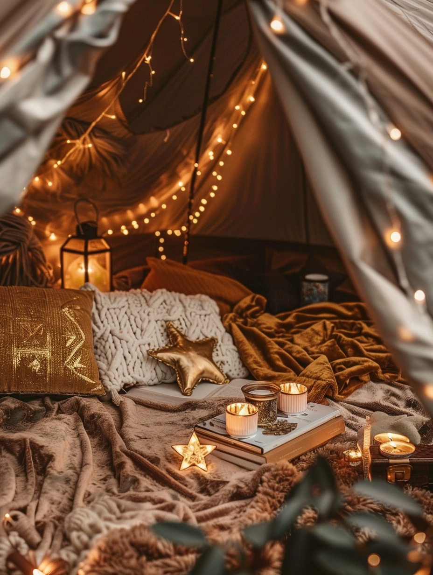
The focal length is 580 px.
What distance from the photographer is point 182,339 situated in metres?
1.93

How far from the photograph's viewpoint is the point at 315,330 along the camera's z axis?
2.26 meters

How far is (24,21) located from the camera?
2.89 feet

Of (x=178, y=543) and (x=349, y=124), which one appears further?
(x=349, y=124)

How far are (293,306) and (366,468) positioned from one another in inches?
52.4

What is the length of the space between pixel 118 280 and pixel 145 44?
3.23ft

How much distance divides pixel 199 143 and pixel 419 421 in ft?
4.92

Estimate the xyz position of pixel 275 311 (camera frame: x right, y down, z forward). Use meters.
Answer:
(0.25, 0.10, 2.49)

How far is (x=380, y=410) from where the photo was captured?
69.4 inches

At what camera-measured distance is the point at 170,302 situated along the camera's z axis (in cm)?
208

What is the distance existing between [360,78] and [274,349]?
128 cm

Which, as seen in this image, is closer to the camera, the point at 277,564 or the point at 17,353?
the point at 277,564

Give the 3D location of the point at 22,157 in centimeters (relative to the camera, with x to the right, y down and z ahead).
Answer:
(-29, -20, 88)

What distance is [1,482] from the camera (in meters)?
1.26

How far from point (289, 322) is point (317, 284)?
0.30 m

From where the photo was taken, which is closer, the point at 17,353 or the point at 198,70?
the point at 17,353

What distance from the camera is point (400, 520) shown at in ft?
3.62

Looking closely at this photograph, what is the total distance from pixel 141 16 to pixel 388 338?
4.51ft

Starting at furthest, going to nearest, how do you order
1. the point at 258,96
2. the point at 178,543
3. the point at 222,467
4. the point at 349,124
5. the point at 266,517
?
the point at 258,96 > the point at 222,467 > the point at 266,517 > the point at 349,124 > the point at 178,543

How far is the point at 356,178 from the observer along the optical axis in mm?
932

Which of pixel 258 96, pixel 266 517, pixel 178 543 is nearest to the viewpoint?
pixel 178 543

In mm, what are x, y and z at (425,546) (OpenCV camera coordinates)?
(374, 463, 1032)

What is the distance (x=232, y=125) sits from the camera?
2.60 m
